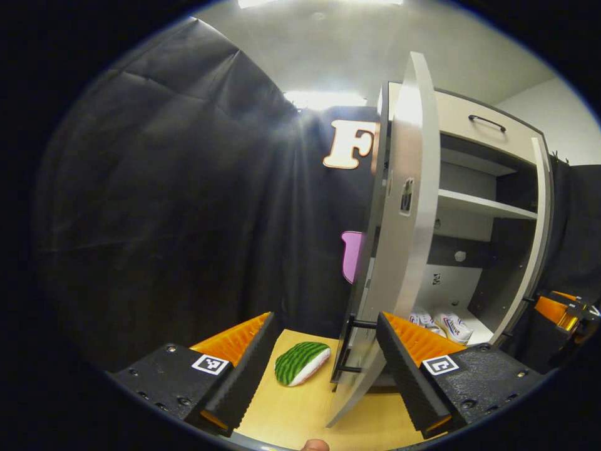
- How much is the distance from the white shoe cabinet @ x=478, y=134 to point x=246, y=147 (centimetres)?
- 67.2 centimetres
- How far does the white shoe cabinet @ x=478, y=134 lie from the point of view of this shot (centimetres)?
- 27.8 centimetres
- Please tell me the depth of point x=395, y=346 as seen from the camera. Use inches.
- 3.4 inches
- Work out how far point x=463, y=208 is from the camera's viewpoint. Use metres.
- 0.466 metres
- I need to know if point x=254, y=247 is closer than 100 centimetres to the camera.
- yes
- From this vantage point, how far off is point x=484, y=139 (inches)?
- 10.8 inches
